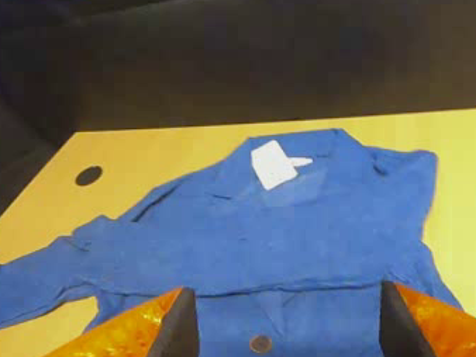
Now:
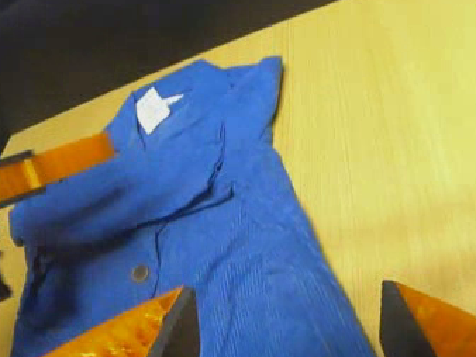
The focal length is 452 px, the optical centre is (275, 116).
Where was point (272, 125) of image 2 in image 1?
[424, 224]
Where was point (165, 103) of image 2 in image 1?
[291, 162]
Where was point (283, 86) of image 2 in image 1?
[437, 186]
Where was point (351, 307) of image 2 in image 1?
out of view
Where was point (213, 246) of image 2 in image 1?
[355, 342]
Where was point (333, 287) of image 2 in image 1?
out of view
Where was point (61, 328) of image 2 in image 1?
out of view
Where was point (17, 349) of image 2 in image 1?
out of view
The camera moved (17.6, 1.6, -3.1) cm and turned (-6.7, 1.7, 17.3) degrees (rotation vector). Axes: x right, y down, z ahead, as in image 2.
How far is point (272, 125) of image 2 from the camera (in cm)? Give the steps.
Match in image 1: (424, 224)
Lens distortion: too large to triangulate
Depth by eye ≈ 52.4 cm
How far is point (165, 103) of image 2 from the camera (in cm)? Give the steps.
Match in image 1: (291, 162)
Lens distortion: too large to triangulate
Depth by eye ≈ 67.4 cm
